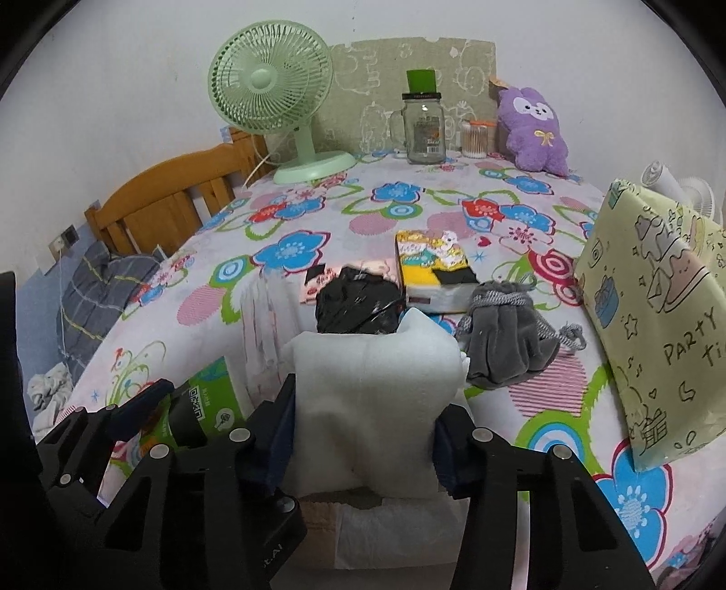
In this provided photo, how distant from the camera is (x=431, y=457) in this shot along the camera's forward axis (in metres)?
0.09

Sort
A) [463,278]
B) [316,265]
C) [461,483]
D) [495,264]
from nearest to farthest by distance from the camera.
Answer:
[461,483] < [463,278] < [495,264] < [316,265]

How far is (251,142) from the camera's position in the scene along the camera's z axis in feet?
1.78

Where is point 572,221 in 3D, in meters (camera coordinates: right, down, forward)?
(0.265, -0.113, 0.262)

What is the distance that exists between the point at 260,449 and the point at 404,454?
0.05 metres

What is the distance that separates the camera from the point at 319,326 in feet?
0.52

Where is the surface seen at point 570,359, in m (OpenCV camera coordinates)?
(0.134, 0.031, 0.140)

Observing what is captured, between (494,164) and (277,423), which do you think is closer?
(277,423)

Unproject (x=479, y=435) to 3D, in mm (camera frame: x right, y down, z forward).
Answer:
(36, 37, 73)

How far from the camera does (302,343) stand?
0.11 meters

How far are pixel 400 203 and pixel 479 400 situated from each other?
10.52 inches

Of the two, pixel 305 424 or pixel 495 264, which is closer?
pixel 305 424

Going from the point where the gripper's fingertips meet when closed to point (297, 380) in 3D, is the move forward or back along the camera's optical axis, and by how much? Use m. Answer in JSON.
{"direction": "back", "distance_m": 0.028}

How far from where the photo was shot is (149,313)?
246 millimetres

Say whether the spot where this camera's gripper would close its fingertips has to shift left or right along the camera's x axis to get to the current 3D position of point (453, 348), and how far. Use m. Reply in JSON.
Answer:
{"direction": "right", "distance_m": 0.032}

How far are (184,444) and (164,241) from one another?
964mm

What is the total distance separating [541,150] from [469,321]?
18.23 inches

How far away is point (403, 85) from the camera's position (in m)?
0.46

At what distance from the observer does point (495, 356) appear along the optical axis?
0.13 meters

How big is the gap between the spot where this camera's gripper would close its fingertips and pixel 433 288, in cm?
7.7

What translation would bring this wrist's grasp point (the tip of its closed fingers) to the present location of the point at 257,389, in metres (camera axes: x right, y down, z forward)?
(-0.063, 0.010, 0.027)

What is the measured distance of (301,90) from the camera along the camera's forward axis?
1.074ft

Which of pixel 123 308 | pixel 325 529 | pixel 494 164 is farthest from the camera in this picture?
pixel 123 308

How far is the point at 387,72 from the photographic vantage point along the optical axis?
1.436 ft

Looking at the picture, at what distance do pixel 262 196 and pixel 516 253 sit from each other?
41.7 centimetres

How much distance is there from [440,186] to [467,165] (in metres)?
0.14
